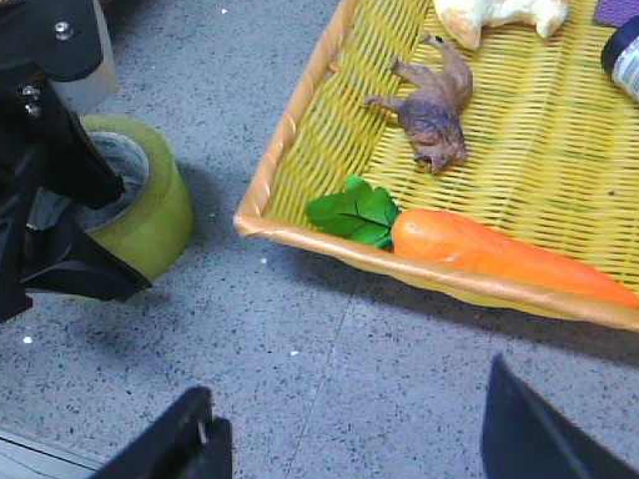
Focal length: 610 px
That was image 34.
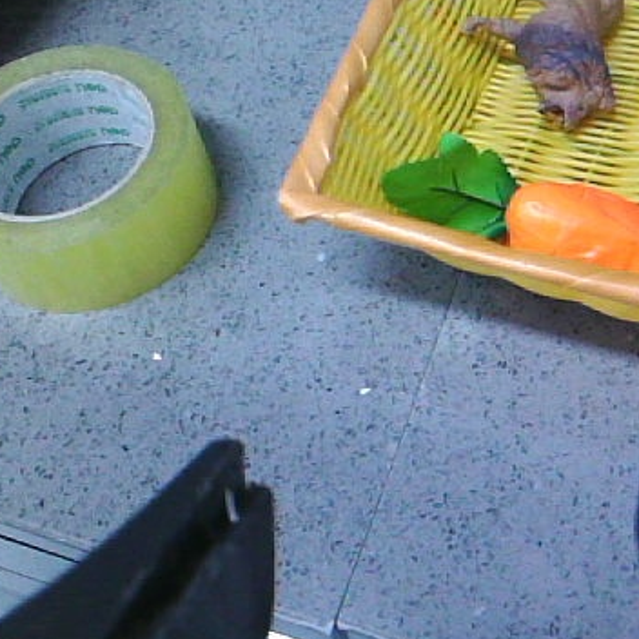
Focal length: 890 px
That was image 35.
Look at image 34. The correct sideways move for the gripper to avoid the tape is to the right.
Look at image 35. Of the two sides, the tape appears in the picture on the left.
